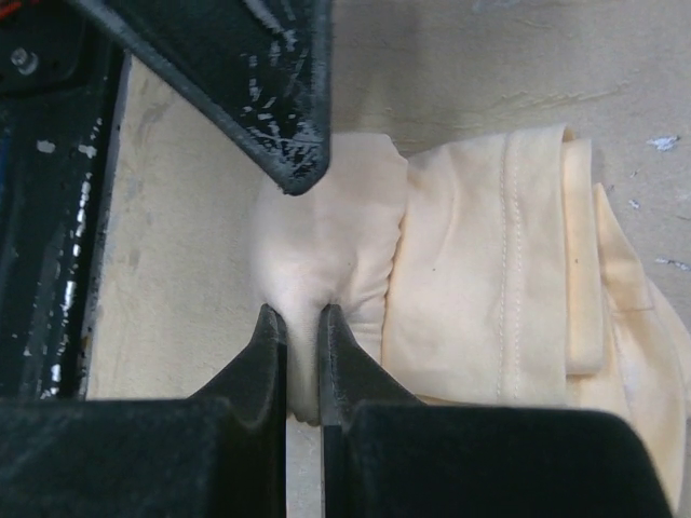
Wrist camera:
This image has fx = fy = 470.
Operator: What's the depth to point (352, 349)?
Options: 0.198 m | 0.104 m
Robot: 0.104 m
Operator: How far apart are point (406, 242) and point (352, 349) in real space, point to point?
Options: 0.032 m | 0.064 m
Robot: 0.064 m
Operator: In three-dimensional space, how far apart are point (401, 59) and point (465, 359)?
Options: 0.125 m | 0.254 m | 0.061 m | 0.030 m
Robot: 0.125 m
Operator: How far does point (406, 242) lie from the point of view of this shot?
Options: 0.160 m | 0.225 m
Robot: 0.160 m
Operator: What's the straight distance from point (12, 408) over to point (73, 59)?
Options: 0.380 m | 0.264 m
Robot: 0.264 m
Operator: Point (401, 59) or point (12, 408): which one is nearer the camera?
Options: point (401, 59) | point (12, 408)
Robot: point (12, 408)
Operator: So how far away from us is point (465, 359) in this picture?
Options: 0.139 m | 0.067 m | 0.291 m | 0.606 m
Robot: 0.139 m
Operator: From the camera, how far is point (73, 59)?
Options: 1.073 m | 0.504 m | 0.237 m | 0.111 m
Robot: 0.237 m
